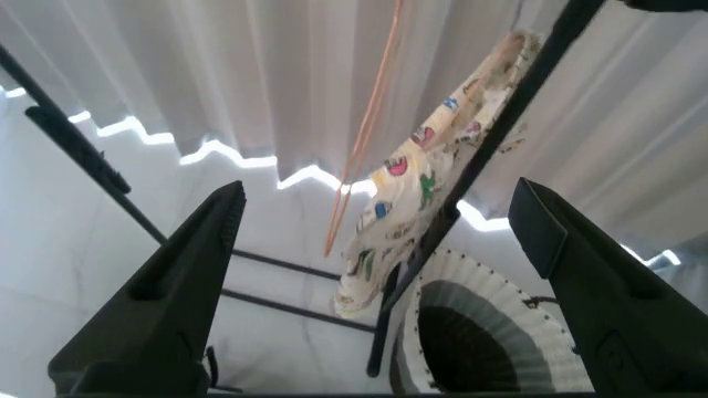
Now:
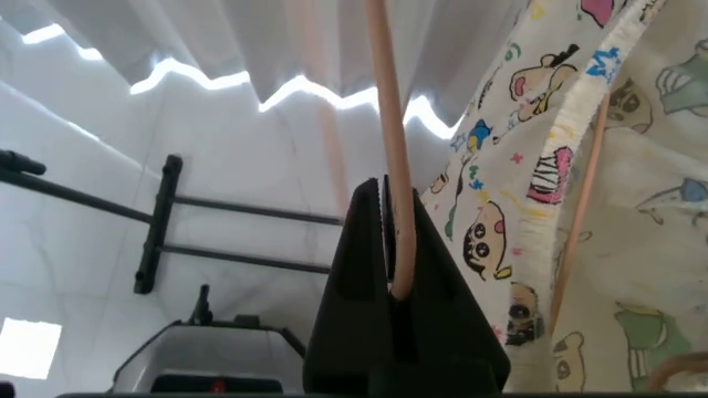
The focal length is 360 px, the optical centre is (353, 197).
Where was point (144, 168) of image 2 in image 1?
[177, 220]
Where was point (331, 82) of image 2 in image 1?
[337, 171]
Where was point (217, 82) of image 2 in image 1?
[249, 161]
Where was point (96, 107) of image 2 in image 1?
[150, 170]
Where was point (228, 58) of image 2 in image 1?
[263, 144]
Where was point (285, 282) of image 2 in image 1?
[278, 328]
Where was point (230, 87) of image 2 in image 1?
[258, 167]
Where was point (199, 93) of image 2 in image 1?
[232, 169]
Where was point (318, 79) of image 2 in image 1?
[327, 168]
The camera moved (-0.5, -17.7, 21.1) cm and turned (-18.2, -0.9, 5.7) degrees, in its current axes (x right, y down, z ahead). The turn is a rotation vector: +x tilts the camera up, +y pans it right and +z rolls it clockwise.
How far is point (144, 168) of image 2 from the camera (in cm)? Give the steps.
Same point in image 1: (177, 220)
Lens distortion: small
Corrected for the turn = (177, 220) rotated by (18.2, 0.9, -5.7) degrees = (177, 122)
Disparity in y = 122 - 168 = -46 px
Pixels from centre = 122 - 197 = -75 px
Depth = (focal length * move down - pixels from centre * move ahead) / disparity = (360 * (-17.7) - (-75) * 21.1) / (-46) = (-6372 - (-1582.5)) / (-46) = -4789.5 / (-46) = 104.1 cm
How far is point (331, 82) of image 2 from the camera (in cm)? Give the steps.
Same point in image 1: (337, 171)
Lens distortion: small
Corrected for the turn = (337, 171) rotated by (18.2, 0.9, -5.7) degrees = (333, 51)
Disparity in y = 51 - 82 = -31 px
Pixels from centre = 51 - 197 = -146 px
Depth = (focal length * move down - pixels from centre * move ahead) / disparity = (360 * (-17.7) - (-146) * 21.1) / (-31) = (-6372 - (-3080.6)) / (-31) = -3291.4 / (-31) = 106.2 cm
